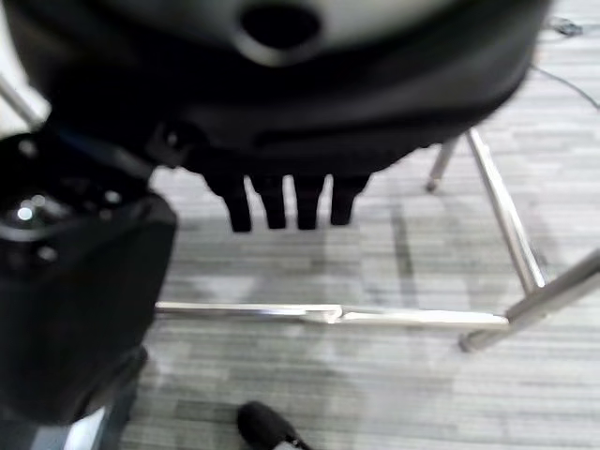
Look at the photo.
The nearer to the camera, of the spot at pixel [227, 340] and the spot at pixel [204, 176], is the spot at pixel [204, 176].
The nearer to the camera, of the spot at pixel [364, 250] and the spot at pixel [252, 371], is the spot at pixel [252, 371].
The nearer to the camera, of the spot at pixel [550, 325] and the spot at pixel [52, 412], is the spot at pixel [52, 412].
